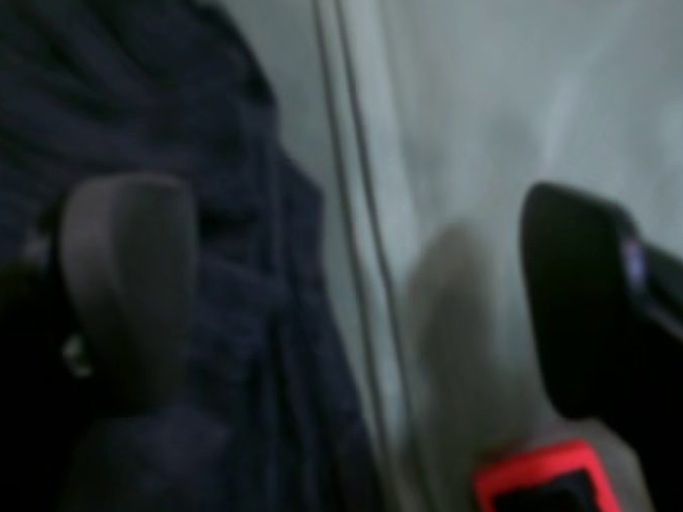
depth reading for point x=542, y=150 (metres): 0.134
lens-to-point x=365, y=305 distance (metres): 0.138
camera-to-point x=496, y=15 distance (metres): 0.139
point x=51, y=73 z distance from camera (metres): 0.122
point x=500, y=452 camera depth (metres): 0.130
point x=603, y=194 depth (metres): 0.131
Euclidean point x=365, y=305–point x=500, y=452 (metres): 0.047
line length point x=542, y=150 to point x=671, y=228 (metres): 0.035
